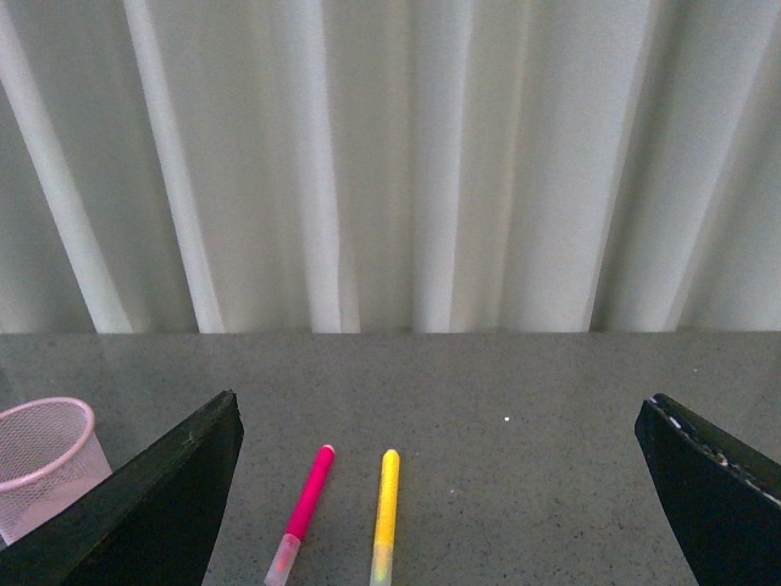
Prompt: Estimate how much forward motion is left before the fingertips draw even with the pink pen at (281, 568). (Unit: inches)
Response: 5.2

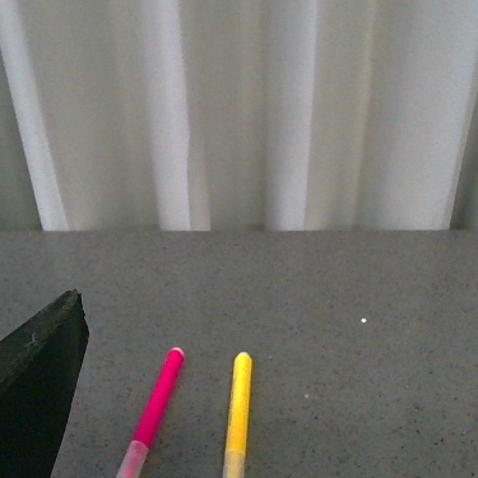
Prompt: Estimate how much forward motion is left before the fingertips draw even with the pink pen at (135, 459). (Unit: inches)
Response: 5.7

